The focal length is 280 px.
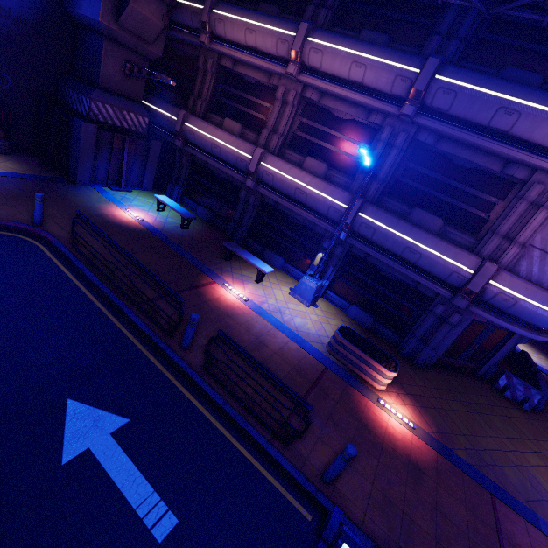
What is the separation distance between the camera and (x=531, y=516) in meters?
6.95

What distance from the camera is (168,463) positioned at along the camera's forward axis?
4.98 m

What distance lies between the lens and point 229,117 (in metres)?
14.3

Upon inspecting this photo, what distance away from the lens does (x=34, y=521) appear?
376cm

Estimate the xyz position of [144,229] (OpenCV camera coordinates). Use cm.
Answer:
(-550, -187, 1187)

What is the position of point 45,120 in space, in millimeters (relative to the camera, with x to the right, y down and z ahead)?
(-10936, -7365, 13489)

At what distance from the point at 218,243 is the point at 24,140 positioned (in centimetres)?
1072

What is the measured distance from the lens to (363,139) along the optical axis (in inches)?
447

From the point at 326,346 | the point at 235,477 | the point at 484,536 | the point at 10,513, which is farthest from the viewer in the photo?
the point at 326,346

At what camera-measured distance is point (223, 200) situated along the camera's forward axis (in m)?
15.4

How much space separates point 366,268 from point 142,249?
9132 millimetres

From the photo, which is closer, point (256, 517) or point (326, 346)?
point (256, 517)

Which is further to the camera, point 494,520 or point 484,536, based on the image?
point 494,520

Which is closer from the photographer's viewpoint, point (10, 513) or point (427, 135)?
point (10, 513)

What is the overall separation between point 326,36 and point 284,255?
8.73m

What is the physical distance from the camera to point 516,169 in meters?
8.96

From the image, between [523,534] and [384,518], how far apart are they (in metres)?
3.93

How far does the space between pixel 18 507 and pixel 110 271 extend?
5995mm

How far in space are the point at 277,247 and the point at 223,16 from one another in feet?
33.4

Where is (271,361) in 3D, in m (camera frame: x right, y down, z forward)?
(-0.06, 2.51, 8.06)

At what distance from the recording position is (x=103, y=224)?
429 inches

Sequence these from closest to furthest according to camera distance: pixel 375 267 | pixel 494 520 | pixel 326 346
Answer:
pixel 494 520
pixel 326 346
pixel 375 267

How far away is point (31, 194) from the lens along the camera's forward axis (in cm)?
1066
